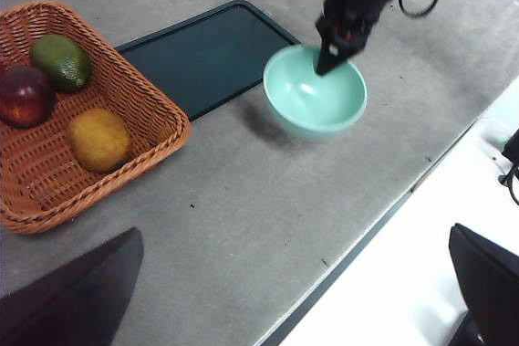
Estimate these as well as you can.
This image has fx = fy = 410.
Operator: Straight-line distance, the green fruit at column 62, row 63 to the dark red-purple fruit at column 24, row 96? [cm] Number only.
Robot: 6
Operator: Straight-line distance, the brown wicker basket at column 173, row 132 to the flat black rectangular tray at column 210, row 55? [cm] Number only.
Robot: 20
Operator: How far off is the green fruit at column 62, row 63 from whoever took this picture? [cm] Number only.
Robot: 48
